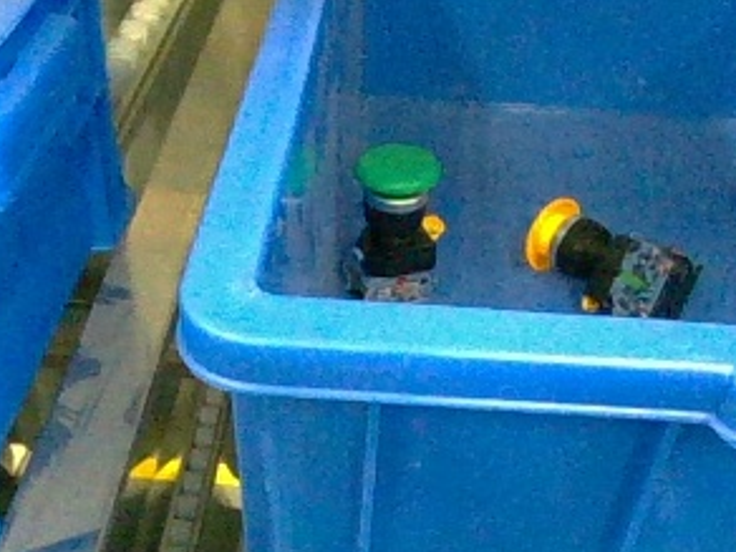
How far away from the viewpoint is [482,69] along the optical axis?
0.68 metres

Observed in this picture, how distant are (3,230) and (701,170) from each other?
0.43m

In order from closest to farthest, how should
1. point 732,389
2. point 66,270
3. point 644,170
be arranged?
point 732,389
point 66,270
point 644,170

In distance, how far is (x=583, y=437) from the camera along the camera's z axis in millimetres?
228

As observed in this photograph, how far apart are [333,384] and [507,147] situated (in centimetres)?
45.9

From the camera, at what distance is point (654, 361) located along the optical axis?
207mm

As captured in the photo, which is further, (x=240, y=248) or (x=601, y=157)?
(x=601, y=157)

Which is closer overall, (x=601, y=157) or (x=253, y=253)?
(x=253, y=253)

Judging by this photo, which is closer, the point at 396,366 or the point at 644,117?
the point at 396,366

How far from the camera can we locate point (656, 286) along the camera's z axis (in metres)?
0.48

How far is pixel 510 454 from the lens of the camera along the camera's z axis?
0.23 meters

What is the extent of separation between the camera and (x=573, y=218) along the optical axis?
1.717 ft

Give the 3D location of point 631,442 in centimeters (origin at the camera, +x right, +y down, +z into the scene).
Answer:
(6.0, 3.8, 22.8)

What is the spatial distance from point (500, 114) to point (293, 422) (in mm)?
494

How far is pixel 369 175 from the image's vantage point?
47.8 centimetres

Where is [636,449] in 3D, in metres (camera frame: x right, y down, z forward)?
(0.061, 0.040, 0.229)

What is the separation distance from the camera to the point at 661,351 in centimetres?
20.9

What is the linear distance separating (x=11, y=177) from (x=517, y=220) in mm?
312

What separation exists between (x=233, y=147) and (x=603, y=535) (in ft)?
0.47

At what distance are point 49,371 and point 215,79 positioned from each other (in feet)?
0.91

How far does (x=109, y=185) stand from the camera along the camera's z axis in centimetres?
50.3

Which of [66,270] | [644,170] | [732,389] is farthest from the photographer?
[644,170]

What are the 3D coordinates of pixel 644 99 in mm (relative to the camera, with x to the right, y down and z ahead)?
(180, -114, 686)
